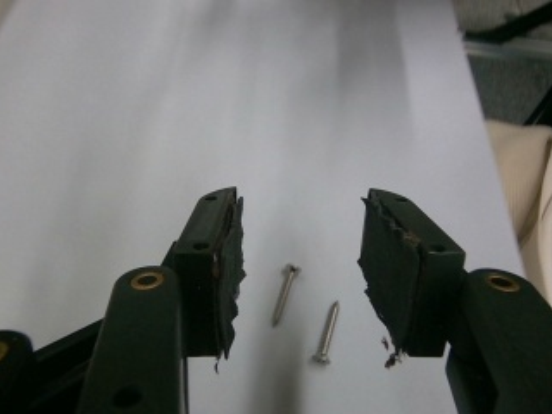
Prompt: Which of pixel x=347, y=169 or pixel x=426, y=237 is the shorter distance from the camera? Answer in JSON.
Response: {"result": "pixel x=426, y=237"}

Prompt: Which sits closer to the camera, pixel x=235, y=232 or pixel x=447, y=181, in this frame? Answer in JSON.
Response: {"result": "pixel x=235, y=232"}

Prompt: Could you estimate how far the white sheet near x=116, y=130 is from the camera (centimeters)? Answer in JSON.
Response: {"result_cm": 18.2}

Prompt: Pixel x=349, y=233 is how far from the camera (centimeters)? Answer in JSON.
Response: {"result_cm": 16.7}

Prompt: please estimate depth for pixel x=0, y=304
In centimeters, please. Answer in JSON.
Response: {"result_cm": 14.0}

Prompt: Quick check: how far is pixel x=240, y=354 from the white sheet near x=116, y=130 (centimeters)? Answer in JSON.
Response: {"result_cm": 12.1}

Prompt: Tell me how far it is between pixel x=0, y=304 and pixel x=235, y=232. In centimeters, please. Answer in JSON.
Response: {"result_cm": 11.1}

